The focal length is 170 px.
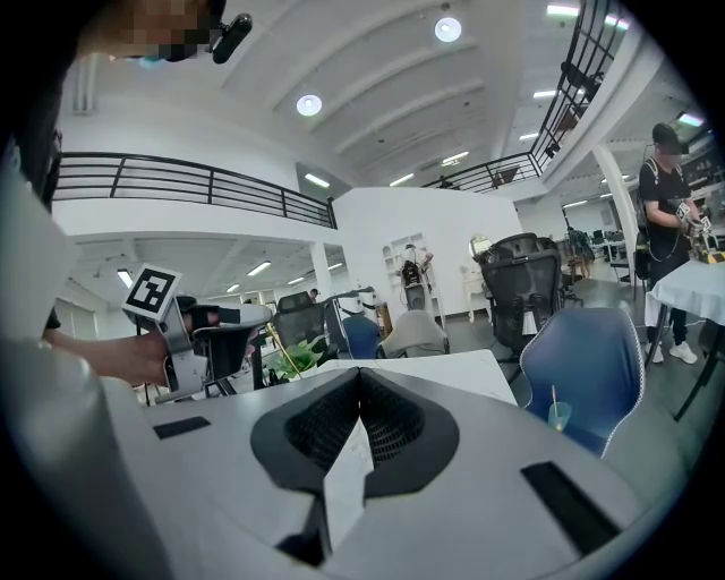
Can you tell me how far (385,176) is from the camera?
657.1 centimetres

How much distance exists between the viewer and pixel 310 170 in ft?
15.21

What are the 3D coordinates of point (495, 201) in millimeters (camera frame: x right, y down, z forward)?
(2502, -1631, 2560)

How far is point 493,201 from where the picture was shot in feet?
8.46

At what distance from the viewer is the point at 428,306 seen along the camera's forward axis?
2.55 metres

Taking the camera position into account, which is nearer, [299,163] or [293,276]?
[299,163]

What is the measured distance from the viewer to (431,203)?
3.12 m

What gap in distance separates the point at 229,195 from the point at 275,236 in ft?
3.69

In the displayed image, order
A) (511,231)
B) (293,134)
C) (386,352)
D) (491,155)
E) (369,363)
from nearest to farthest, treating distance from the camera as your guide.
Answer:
(369,363), (386,352), (511,231), (293,134), (491,155)

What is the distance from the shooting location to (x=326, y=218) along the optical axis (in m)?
4.41

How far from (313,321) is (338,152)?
19.744 ft

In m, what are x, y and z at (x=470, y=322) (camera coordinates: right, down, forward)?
(1.856, 0.608, 2.647)

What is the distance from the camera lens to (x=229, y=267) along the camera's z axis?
12.226ft

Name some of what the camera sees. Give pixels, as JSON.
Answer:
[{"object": "spoon", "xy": [283, 350]}, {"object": "point", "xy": [360, 373]}]

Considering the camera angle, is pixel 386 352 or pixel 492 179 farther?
pixel 492 179

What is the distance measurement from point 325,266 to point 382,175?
17.659ft

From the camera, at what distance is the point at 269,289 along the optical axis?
687.8cm

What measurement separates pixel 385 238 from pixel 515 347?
3113mm
